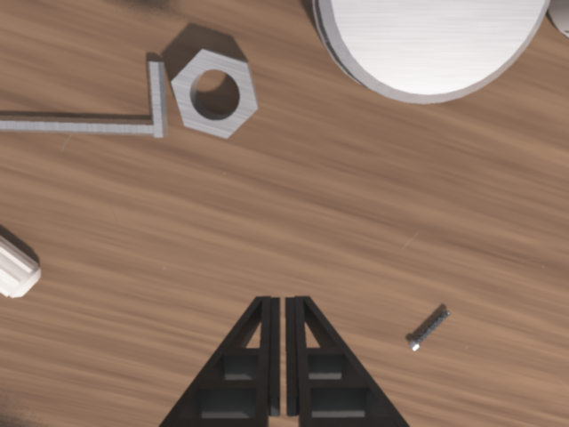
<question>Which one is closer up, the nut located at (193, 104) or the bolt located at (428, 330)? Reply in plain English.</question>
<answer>The nut is closer.</answer>
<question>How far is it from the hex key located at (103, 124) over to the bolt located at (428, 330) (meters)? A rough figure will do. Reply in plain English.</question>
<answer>It's about 0.20m.</answer>
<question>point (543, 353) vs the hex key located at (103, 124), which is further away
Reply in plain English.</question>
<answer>Point (543, 353) is more distant.</answer>
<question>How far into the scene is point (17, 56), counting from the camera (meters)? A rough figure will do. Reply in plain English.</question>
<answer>That's 0.19m.</answer>
